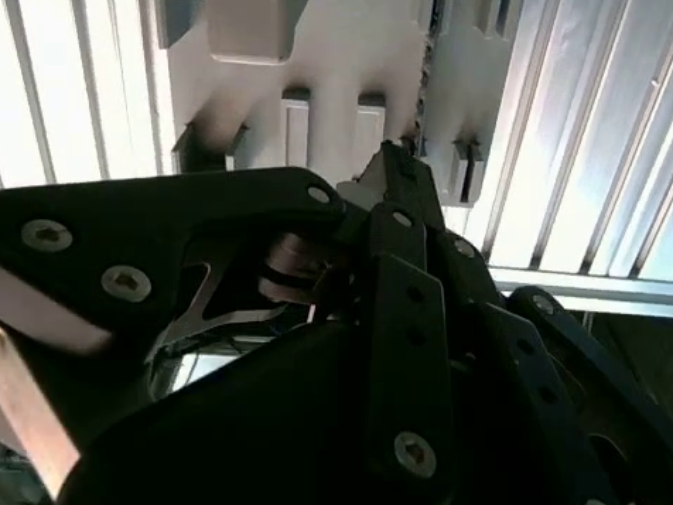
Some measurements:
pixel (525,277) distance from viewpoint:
43 cm.
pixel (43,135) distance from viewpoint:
38 cm.
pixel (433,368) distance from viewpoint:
8 cm.
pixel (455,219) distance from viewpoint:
40 cm.
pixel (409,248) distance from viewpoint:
12 cm.
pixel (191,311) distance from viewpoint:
10 cm.
